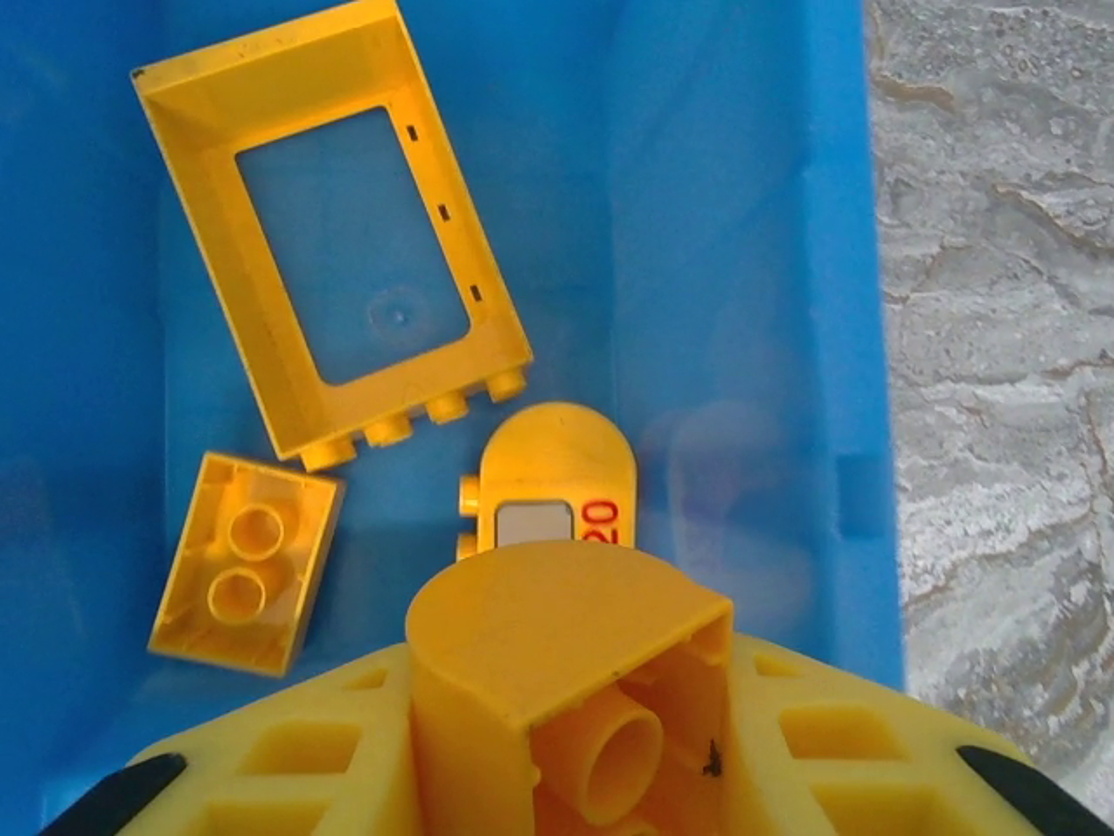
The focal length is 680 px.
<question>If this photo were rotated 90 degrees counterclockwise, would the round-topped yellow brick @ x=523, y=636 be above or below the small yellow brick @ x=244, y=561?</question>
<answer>Above</answer>
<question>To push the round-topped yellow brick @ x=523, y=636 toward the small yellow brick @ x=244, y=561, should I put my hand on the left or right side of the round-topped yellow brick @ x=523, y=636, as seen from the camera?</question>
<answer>Right</answer>
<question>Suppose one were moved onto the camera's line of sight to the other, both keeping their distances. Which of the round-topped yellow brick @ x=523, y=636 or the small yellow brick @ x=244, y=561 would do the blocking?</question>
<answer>The round-topped yellow brick</answer>
